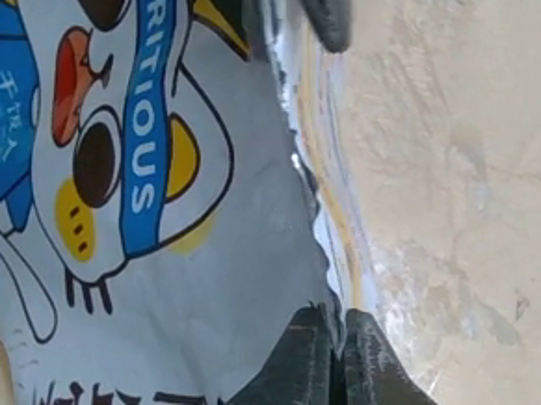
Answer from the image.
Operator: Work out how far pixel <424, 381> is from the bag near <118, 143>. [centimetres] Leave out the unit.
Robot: 28.3
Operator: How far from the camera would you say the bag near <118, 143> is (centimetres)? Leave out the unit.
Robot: 20.6
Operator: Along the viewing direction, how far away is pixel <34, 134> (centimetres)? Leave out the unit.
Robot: 24.9
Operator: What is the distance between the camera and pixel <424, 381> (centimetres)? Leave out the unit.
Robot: 43.5
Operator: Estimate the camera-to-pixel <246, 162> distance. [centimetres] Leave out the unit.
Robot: 16.7
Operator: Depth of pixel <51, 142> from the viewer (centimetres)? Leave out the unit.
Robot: 23.9
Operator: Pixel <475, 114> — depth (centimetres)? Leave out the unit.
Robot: 46.7
